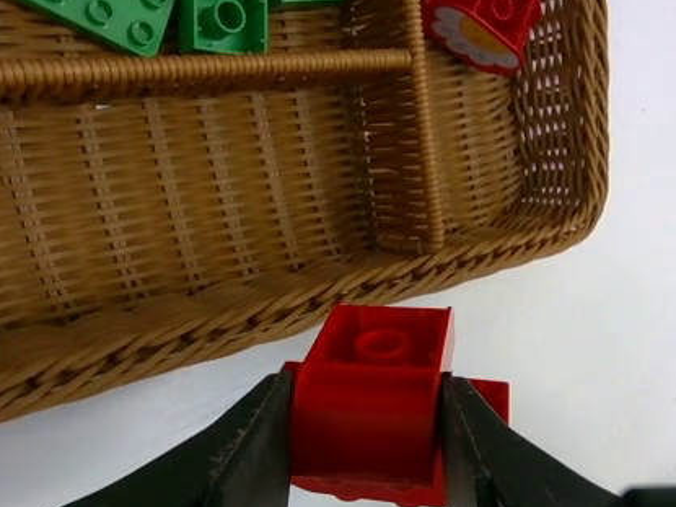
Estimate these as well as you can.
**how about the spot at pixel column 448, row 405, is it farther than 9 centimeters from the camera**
Yes.

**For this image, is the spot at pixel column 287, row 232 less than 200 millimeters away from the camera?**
No.

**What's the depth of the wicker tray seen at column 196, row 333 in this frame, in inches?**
Approximately 9.5 inches.

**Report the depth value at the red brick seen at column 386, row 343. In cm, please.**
Approximately 15.8 centimeters.

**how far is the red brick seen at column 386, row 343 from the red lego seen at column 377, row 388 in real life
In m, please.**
Approximately 0.022 meters.

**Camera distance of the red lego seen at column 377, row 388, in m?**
Approximately 0.137 meters.

